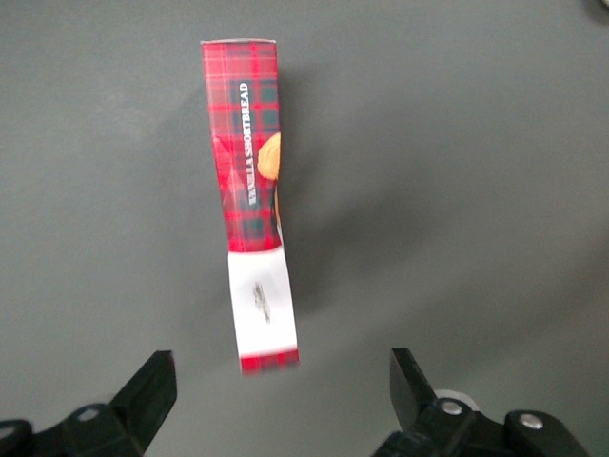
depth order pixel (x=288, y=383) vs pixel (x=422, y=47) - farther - Pixel (x=288, y=383)
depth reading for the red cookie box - 22.8 centimetres
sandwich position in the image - Sandwich not visible
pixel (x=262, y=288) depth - 24.1 centimetres
